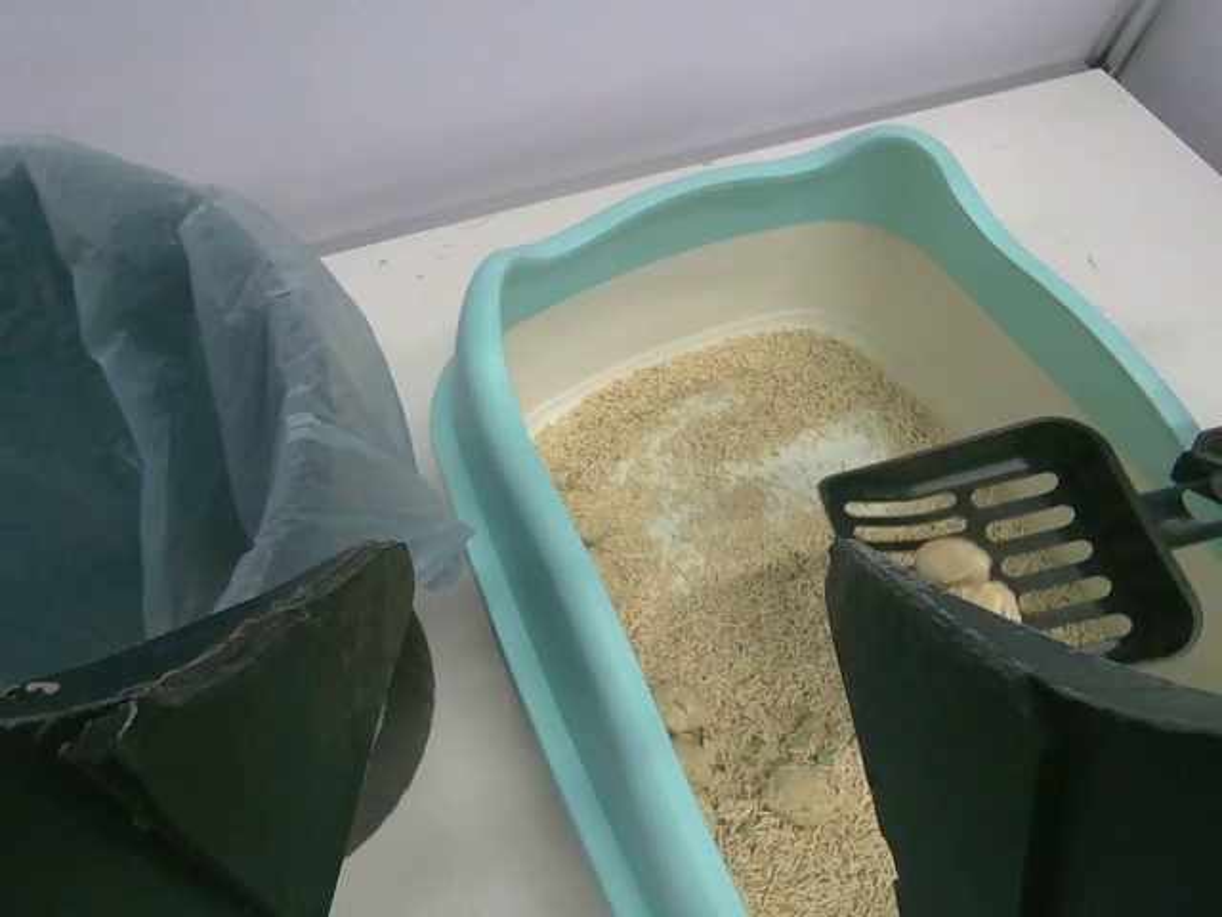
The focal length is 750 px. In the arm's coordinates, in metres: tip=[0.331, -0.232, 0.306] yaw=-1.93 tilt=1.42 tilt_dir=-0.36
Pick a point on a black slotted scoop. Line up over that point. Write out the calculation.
Black slotted scoop: pixel (1037, 491)
Going straight down, the gripper lands at: (602, 722)
Offset right in the image ≈ 0.179 m
Offset up in the image ≈ 0.092 m
Image right, in the arm's axes = (cos(yaw), sin(yaw)) = (cos(-1.93), sin(-1.93)) = (-0.352, -0.936)
Image up, in the arm's axes = (-sin(yaw), cos(yaw)) = (0.936, -0.352)
Move = offset right × image right + offset up × image up = 0.179 × (-0.352, -0.936) + 0.092 × (0.936, -0.352) = (0.023, -0.200) m
Goal = tip + move = (0.331, -0.232) + (0.023, -0.200) = (0.354, -0.432) m
Length of the move = √(0.023² + (-0.200)²) = 0.201 m
Lined up before the move (within 0.02 m)? 0.201 ≥ 0.02, so no
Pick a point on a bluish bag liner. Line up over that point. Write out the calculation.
Bluish bag liner: pixel (205, 440)
Going straight down, the gripper lands at: (602, 722)
Offset right in the image ≈ -0.151 m
Offset up in the image ≈ 0.090 m
Image right, in the arm's axes = (cos(yaw), sin(yaw)) = (cos(-1.93), sin(-1.93)) = (-0.352, -0.936)
Image up, in the arm's axes = (-sin(yaw), cos(yaw)) = (0.936, -0.352)
Move = offset right × image right + offset up × image up = -0.151 × (-0.352, -0.936) + 0.090 × (0.936, -0.352) = (0.137, 0.110) m
Goal = tip + move = (0.331, -0.232) + (0.137, 0.110) = (0.468, -0.122) m
Length of the move = √(0.137² + 0.110²) = 0.176 m
Lined up before the move (within 0.02 m)? 0.176 ≥ 0.02, so no
